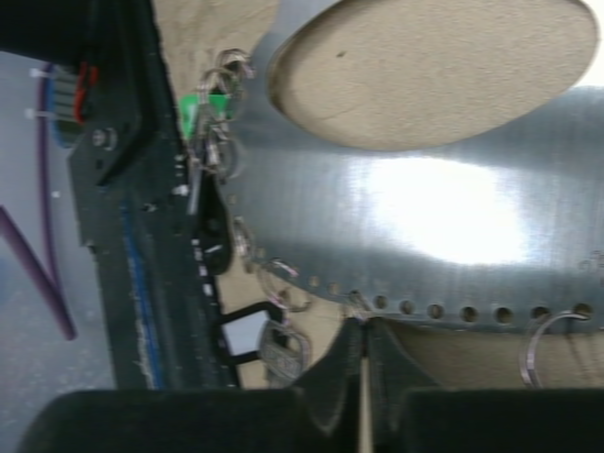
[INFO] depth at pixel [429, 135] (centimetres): 13.8
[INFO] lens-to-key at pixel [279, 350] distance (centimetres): 18.8
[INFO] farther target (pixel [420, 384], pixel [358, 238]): pixel [358, 238]
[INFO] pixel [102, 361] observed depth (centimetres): 30.6
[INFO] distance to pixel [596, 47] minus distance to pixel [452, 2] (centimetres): -3.1
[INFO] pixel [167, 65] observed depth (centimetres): 26.4
